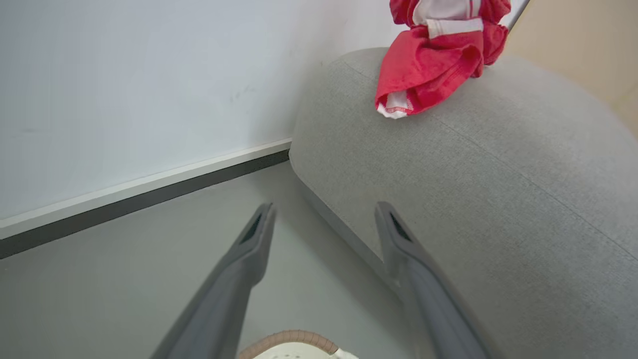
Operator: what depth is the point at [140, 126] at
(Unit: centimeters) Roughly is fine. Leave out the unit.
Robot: 37
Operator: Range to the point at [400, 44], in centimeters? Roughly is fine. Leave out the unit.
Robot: 33
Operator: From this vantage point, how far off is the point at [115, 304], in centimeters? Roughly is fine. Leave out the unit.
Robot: 35
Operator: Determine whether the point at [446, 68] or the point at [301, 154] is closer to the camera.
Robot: point at [446, 68]
